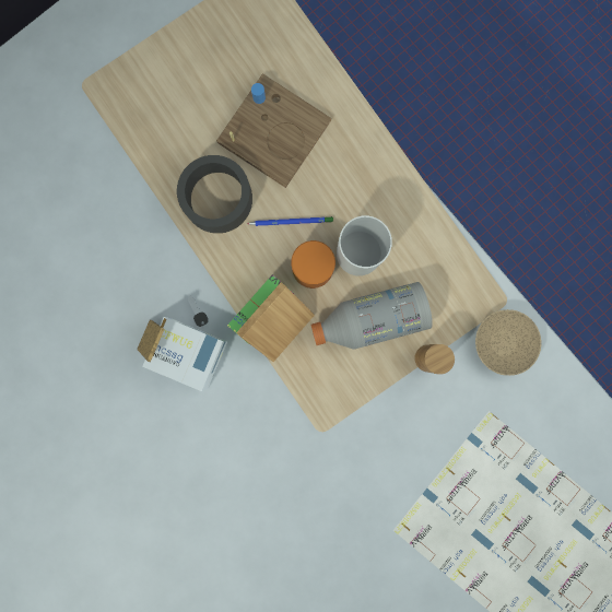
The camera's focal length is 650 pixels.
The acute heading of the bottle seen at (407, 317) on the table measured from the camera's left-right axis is 15°.
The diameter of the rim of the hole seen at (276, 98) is 1.3 cm.
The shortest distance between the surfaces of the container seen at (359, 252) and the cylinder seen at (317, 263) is 0.6 cm.
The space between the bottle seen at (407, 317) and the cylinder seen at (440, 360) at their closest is 2.0 cm.
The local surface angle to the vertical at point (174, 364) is 90°.
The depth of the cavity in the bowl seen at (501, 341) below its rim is 2.0 cm.
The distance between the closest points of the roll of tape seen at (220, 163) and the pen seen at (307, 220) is 0.6 cm.
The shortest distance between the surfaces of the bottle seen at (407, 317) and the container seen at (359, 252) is 2.9 cm.
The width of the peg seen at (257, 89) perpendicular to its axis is 1.8 cm.
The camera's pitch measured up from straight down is 4°.
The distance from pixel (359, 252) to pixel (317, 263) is 8.0 cm.
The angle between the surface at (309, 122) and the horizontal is 0°.
